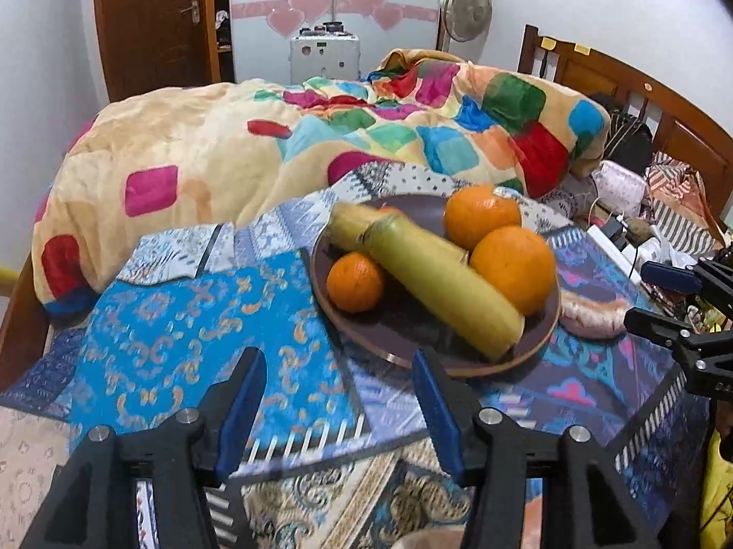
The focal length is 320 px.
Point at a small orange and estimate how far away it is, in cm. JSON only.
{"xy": [355, 284], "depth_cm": 18.9}
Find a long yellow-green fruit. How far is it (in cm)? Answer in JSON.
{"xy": [443, 281], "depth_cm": 16.9}
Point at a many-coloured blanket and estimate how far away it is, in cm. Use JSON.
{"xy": [235, 146], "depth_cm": 44.8}
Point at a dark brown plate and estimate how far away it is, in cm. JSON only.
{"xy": [391, 333], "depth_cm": 19.7}
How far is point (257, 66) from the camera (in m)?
1.552
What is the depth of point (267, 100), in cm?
64.6
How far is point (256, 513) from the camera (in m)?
0.124
